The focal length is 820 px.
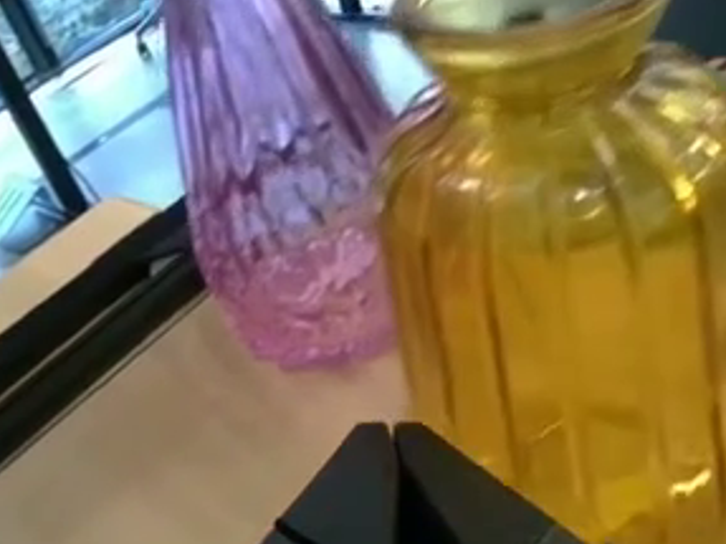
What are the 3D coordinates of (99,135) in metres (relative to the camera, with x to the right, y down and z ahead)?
(-0.963, -0.497, 2.975)

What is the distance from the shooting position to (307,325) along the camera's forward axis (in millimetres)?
213

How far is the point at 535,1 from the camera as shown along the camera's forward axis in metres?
0.116

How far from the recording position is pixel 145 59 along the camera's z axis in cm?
346.1

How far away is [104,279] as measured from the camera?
0.538 m

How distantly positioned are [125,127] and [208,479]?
294.2 cm

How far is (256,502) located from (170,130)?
9.129 ft

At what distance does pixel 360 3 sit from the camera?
3.150 meters

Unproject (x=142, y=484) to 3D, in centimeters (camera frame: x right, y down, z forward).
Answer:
(-5.7, 5.5, 20.7)

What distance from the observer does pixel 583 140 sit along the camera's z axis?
0.111 meters

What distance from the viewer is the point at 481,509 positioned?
0.256 ft

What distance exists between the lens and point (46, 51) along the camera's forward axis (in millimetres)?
3385

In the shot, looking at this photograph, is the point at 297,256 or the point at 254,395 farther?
the point at 254,395

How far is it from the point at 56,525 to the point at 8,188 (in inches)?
110.50

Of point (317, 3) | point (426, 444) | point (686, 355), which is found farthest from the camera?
point (317, 3)

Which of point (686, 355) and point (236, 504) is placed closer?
point (686, 355)

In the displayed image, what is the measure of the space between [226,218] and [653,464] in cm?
11.7

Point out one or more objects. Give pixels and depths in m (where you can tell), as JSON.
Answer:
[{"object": "pink vase", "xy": [261, 137], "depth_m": 0.191}, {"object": "yellow vase", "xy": [580, 239]}]
